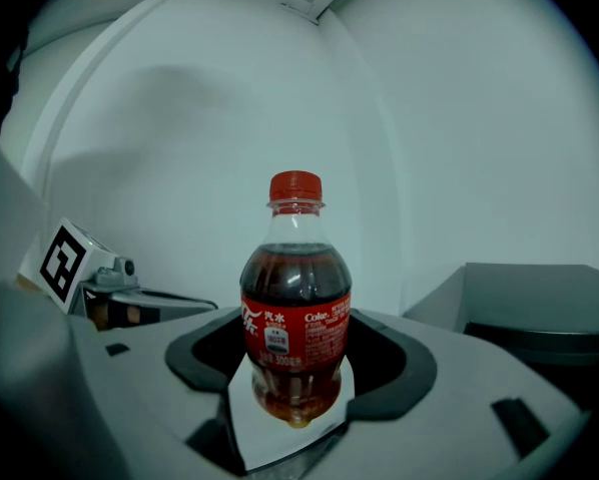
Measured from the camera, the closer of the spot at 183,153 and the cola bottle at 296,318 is the cola bottle at 296,318.
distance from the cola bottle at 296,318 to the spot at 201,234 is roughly 28.2 cm
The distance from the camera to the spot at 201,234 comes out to 27.1 cm.
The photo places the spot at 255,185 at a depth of 33.2 cm.
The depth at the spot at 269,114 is 34.4 cm.
